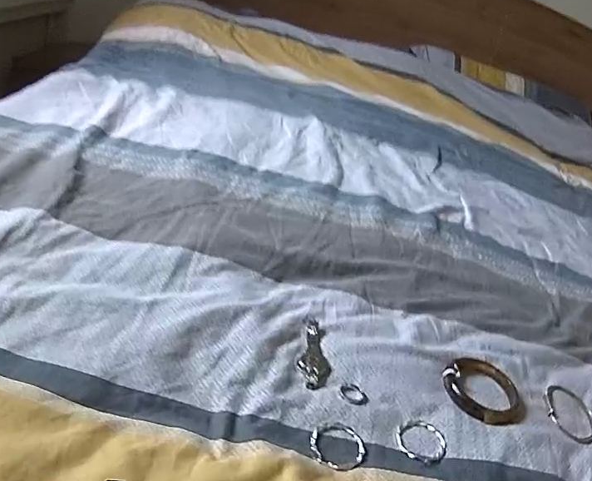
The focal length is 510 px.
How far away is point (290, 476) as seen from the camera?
0.988 ft

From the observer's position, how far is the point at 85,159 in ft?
2.07

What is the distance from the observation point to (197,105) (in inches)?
37.46

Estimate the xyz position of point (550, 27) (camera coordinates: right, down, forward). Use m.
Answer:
(0.947, -0.863, 1.671)

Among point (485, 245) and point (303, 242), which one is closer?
point (303, 242)

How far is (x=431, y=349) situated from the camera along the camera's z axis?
1.505ft

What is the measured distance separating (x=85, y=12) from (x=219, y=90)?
125.8 cm

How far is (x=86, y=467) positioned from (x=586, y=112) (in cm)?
201.6

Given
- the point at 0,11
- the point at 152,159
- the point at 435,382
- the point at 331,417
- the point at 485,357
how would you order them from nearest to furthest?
the point at 331,417
the point at 435,382
the point at 485,357
the point at 152,159
the point at 0,11

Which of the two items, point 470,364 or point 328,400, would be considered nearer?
point 328,400

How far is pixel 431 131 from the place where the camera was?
4.037 feet

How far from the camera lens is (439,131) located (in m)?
1.25

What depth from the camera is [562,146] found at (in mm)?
1548

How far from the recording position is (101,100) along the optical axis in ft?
2.83

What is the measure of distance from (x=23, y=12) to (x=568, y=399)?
199.3cm

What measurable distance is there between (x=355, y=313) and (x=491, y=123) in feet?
4.04

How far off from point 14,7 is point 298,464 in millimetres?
1875

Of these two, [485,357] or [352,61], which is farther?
[352,61]

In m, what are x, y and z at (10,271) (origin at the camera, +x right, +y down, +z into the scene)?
(-0.249, 0.016, 0.402)

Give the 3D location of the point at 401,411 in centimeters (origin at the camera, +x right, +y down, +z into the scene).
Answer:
(8.4, 13.2, 38.3)

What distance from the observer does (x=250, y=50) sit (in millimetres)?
1411

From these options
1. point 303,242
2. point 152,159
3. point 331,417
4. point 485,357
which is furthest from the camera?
point 152,159

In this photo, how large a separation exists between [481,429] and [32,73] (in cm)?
188.6
